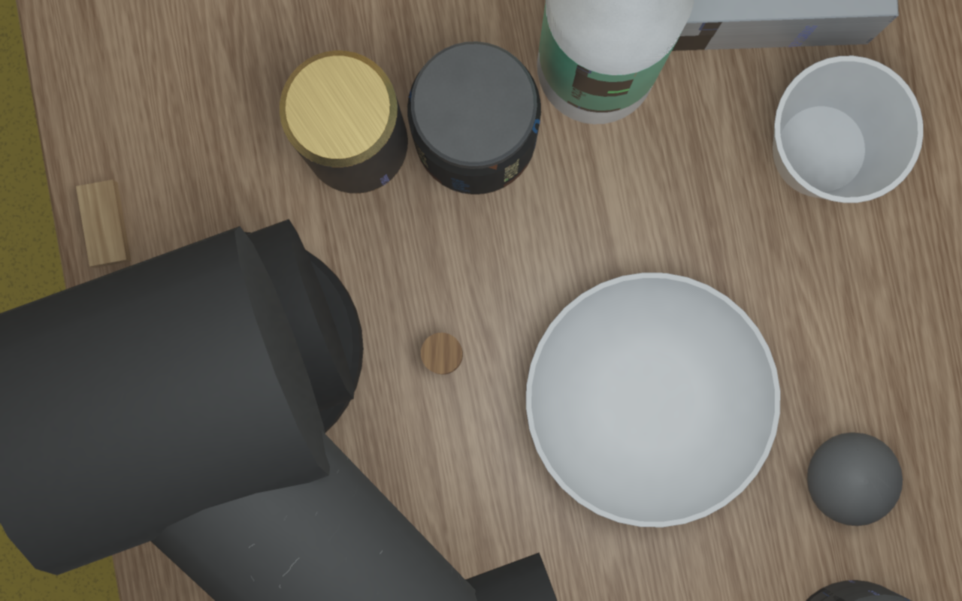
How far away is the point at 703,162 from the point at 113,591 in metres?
0.948

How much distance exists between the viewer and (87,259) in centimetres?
96.5

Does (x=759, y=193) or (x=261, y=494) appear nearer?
(x=261, y=494)

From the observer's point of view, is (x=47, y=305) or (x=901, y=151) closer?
(x=47, y=305)

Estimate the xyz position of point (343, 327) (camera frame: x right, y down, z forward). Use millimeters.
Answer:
(-84, 16, 926)

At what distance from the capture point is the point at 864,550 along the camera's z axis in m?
0.951

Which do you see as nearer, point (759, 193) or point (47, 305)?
point (47, 305)

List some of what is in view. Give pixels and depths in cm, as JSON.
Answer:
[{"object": "cylinder", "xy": [441, 353], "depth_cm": 93.0}, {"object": "can", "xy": [345, 121], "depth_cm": 84.6}]

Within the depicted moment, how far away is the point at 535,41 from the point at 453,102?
5.25 inches

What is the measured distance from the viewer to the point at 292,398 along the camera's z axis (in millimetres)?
594

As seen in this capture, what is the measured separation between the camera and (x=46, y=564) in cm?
59.4

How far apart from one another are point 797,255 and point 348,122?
306 mm

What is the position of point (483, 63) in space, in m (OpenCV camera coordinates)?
(0.001, -0.134, 0.862)

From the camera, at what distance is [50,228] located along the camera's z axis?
166.1 cm

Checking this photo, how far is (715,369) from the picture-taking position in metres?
0.951

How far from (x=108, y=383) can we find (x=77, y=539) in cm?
6.7

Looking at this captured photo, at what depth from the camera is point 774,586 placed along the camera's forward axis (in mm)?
950

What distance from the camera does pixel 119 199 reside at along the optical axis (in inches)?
37.91
